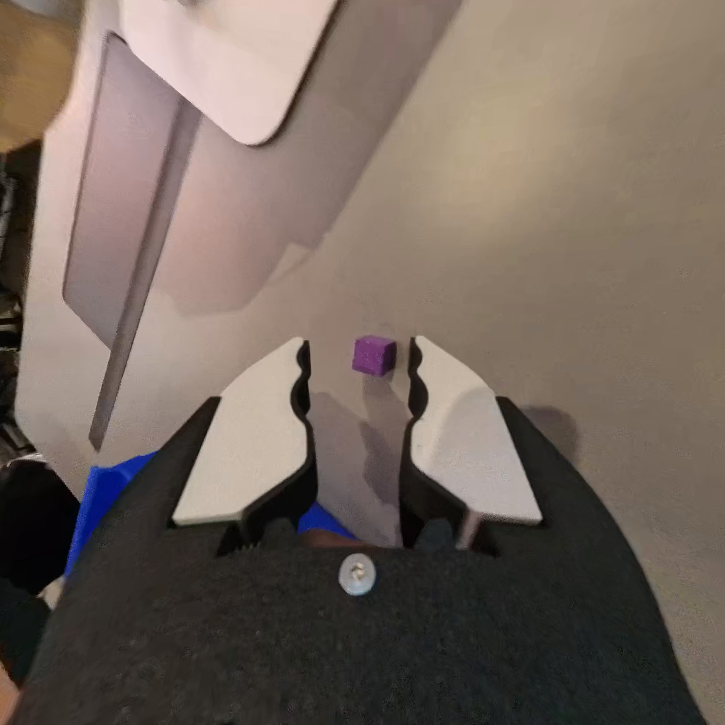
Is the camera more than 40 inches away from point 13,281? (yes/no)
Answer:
yes
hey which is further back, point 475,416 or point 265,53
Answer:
point 265,53
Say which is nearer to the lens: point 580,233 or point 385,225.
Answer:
point 580,233
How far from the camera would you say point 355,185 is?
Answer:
about 7.4 inches
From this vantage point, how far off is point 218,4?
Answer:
about 7.6 inches
